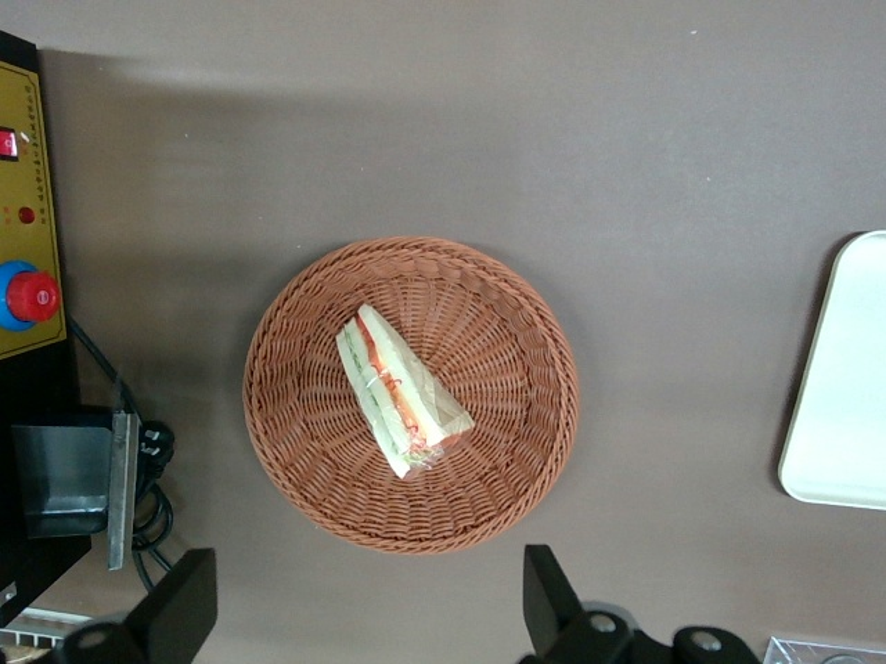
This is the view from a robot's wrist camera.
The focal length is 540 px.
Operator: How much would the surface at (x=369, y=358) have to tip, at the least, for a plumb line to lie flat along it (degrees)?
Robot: 41
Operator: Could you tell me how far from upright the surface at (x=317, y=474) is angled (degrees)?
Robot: 33
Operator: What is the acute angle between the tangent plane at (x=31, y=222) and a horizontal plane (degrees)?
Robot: 90
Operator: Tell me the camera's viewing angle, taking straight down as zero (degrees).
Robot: 12
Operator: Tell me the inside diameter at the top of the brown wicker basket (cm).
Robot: 27
